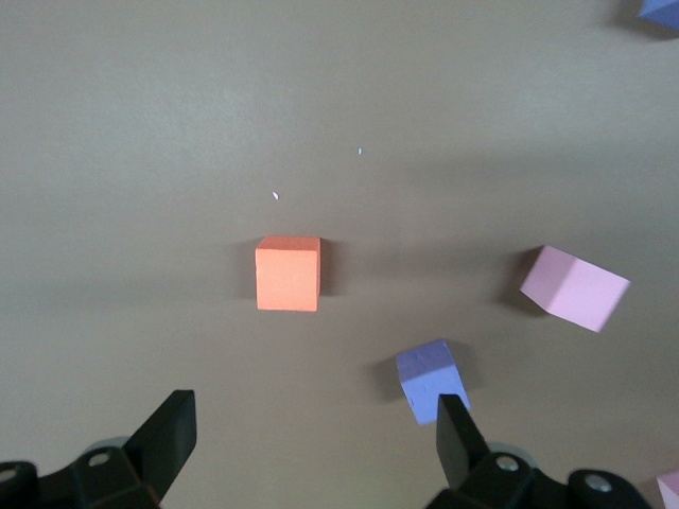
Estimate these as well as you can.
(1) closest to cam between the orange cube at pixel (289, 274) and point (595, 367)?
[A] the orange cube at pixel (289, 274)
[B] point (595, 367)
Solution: [A]
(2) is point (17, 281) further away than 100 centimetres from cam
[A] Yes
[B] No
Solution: [B]
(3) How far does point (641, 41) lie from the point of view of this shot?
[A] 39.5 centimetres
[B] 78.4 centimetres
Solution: [A]
